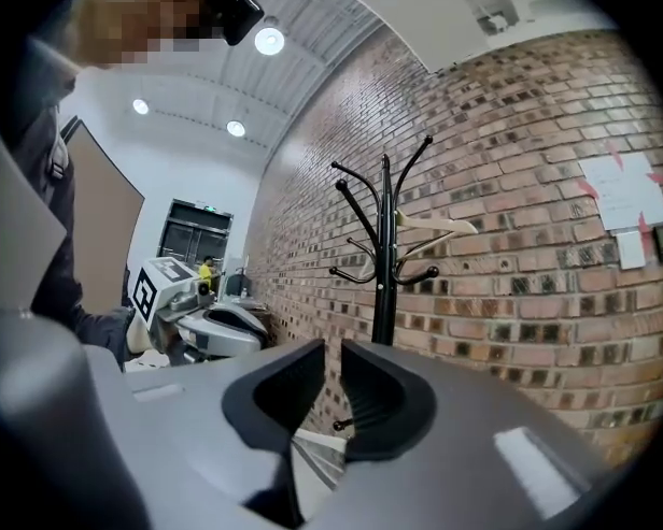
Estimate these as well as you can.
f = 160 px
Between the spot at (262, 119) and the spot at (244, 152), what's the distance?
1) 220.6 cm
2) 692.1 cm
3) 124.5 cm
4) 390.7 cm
3)
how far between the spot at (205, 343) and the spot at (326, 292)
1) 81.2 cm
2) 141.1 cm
1)
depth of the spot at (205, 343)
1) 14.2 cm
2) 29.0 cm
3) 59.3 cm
1)
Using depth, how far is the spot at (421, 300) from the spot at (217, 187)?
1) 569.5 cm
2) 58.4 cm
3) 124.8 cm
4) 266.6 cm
1)
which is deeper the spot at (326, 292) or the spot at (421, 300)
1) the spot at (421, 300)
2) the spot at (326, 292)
2)
